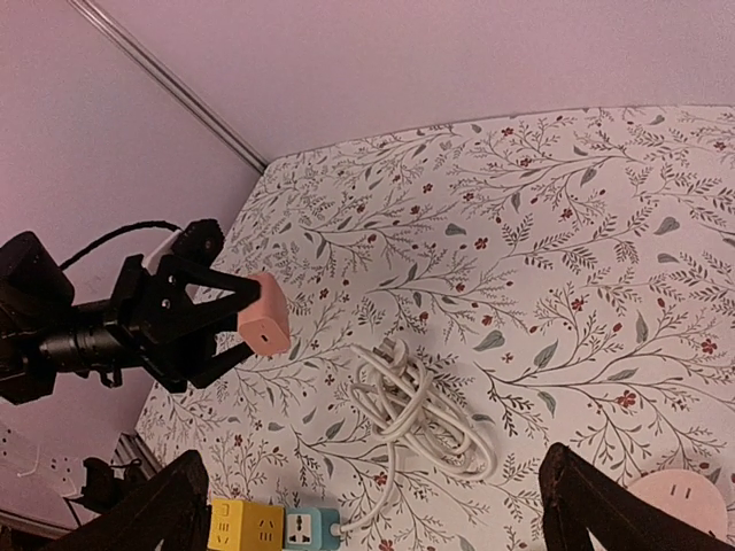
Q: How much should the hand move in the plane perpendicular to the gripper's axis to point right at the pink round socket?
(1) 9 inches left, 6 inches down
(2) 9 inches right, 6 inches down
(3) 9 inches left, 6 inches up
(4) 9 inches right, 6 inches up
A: (2) 9 inches right, 6 inches down
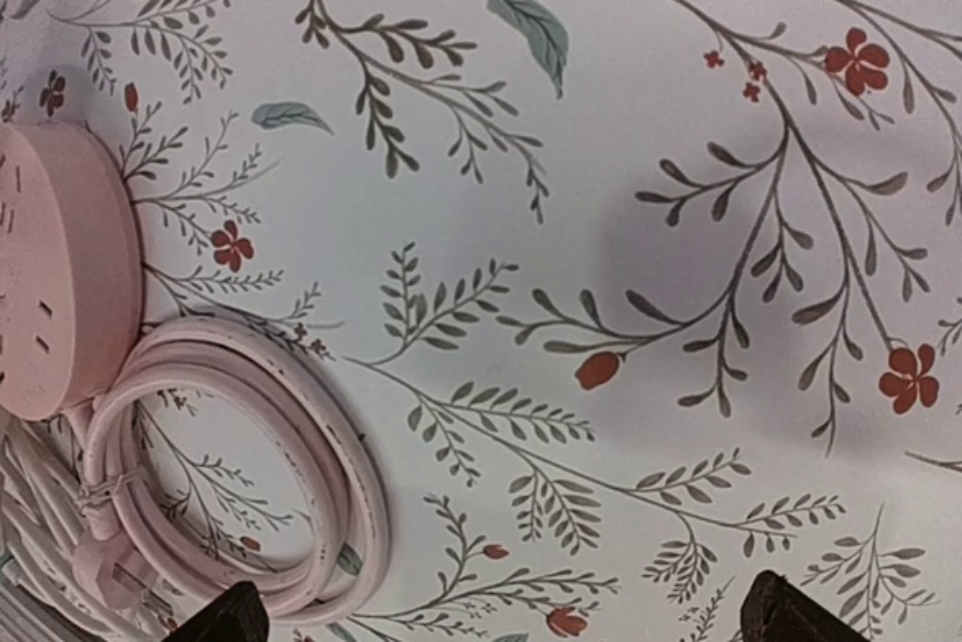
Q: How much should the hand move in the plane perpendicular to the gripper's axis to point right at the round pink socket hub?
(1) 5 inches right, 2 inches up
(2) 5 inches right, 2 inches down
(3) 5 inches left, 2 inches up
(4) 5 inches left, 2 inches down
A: (3) 5 inches left, 2 inches up
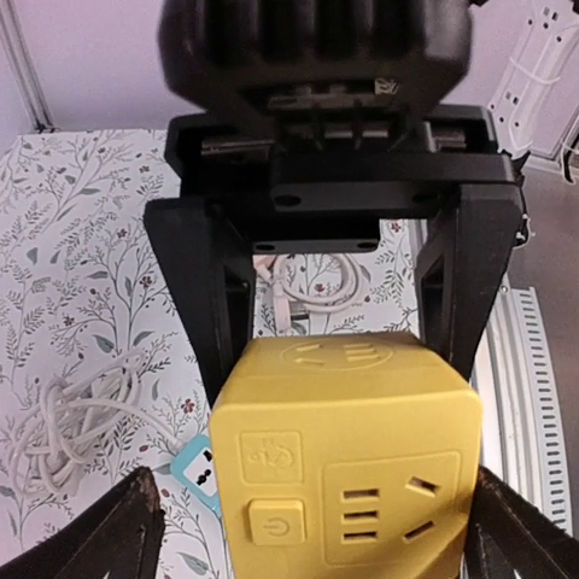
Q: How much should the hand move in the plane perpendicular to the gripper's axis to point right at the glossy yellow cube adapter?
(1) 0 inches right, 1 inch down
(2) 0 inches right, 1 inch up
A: (2) 0 inches right, 1 inch up
